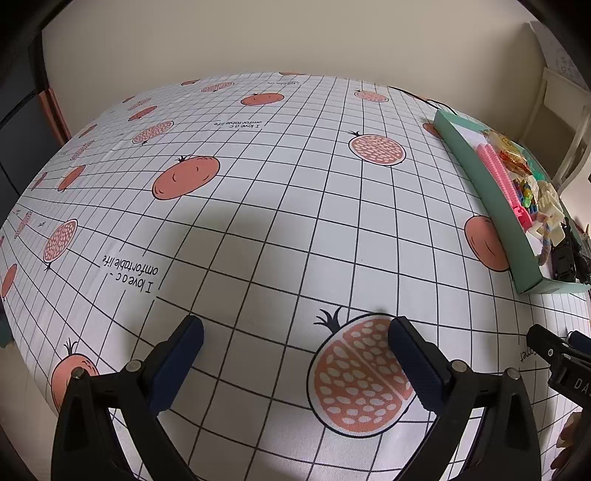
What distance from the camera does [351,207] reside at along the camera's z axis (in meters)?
0.157

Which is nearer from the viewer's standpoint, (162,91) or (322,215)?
(322,215)

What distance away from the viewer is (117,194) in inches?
6.96

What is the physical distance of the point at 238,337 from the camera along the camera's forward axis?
0.356ft

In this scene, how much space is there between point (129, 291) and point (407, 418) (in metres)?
0.180

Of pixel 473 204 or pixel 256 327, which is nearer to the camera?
pixel 256 327

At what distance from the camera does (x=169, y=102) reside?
33.8 cm

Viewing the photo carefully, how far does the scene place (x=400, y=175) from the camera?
18.1 cm

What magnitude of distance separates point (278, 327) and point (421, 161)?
21.3 centimetres

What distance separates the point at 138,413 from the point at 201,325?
0.213 feet

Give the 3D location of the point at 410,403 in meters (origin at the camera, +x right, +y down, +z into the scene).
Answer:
(0.059, 0.075, 0.086)

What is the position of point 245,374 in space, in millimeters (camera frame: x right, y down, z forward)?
(-24, 58, 98)

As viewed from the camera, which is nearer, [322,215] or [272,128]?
[322,215]

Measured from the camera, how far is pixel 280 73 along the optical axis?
393 millimetres

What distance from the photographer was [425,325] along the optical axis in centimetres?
10.9

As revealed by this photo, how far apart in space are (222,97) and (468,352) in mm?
455

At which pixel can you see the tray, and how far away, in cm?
[484, 192], 16.3 cm

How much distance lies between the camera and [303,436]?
0.266 ft
